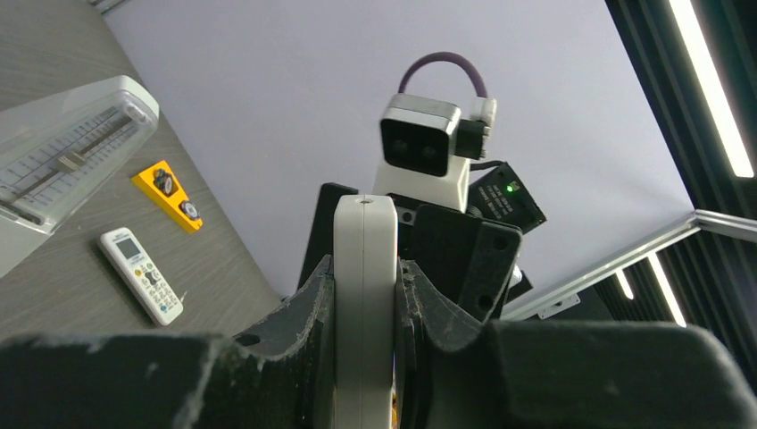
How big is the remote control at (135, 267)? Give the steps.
Physical size: about 13.0 cm
Endpoints: (110, 231), (173, 319)
Size in the image = sqrt((173 - 110)^2 + (319 - 231)^2) = 108 px
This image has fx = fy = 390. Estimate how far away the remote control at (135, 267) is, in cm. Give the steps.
Depth = focal length * physical size / size in the image = 390 * 13.0 / 108 = 46.9 cm
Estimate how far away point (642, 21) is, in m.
2.21
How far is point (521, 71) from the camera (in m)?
0.82
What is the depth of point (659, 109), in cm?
231.2
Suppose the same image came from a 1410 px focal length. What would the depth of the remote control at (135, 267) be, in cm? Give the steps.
Depth = focal length * physical size / size in the image = 1410 * 13.0 / 108 = 169.7 cm
